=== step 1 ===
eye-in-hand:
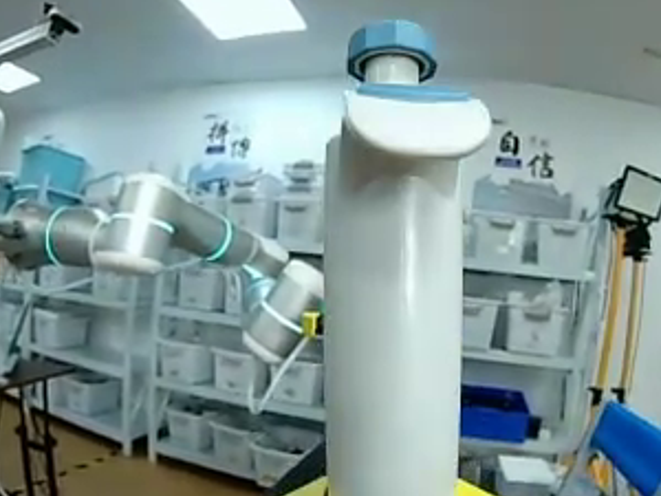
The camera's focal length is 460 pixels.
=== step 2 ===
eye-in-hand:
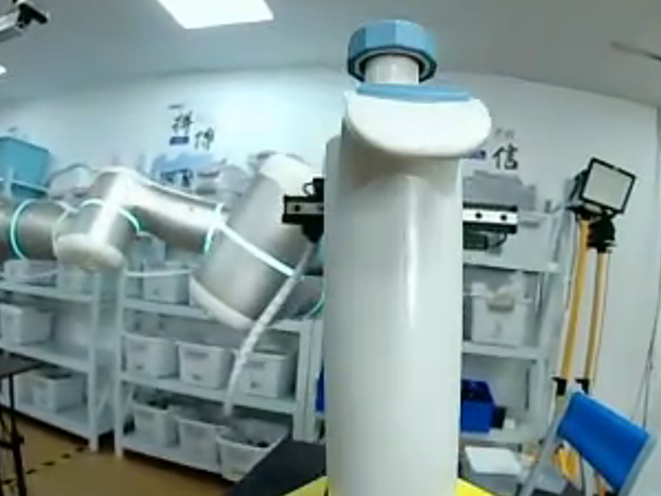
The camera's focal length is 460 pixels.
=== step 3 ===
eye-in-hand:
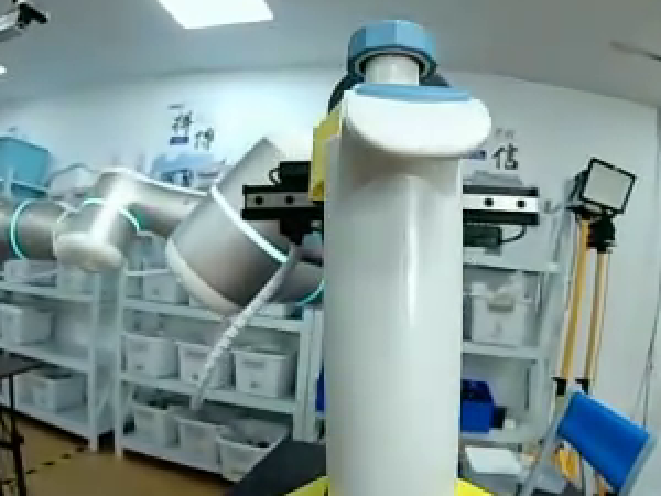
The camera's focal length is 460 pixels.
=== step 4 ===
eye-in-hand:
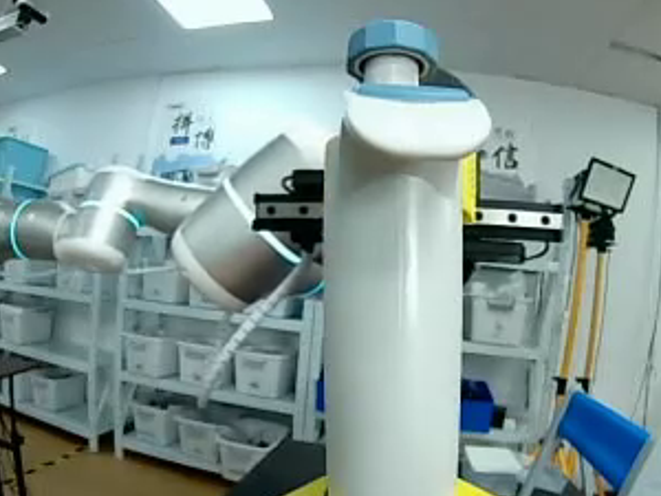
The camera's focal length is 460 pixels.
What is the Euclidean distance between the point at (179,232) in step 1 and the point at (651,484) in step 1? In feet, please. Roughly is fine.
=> About 3 ft.
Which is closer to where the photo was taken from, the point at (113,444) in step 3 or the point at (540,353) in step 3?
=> The point at (540,353) in step 3.
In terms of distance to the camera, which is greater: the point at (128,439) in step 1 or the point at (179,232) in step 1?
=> The point at (128,439) in step 1.
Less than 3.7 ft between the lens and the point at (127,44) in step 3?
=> No.
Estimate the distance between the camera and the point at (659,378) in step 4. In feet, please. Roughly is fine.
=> About 7 ft.
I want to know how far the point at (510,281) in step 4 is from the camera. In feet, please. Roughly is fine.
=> About 6 ft.
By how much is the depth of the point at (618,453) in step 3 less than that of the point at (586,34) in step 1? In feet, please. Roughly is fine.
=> 5 ft.
